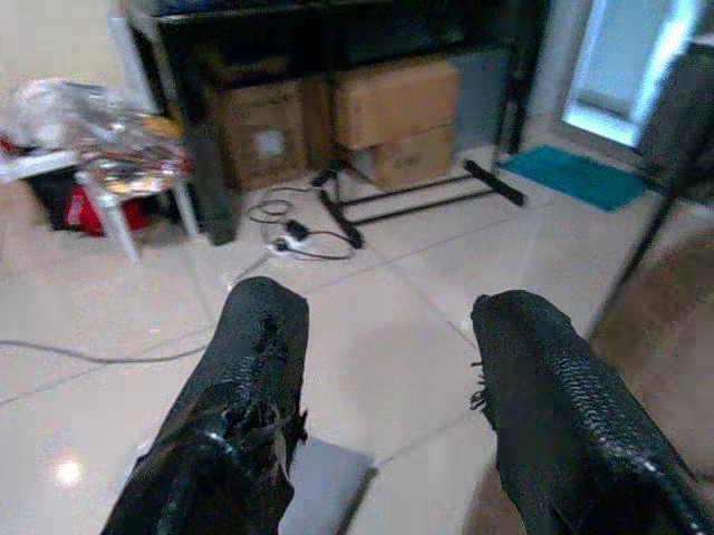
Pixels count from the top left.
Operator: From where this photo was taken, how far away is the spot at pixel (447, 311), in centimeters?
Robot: about 114.3 cm
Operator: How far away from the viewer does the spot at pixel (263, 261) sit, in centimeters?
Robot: about 132.9 cm
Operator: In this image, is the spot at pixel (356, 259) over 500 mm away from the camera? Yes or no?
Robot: yes
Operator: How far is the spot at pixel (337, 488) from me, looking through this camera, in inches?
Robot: about 29.5 in
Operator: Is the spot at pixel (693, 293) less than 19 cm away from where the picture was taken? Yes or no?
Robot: no
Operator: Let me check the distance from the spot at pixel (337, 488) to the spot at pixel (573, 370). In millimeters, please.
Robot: about 775 mm
